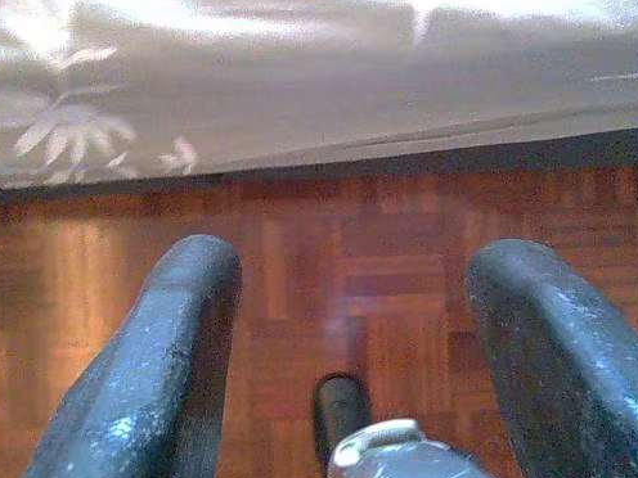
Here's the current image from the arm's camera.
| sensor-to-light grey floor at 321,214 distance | Light grey floor not found |
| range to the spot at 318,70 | 0.278 m |
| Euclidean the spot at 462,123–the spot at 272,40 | 0.149 m |
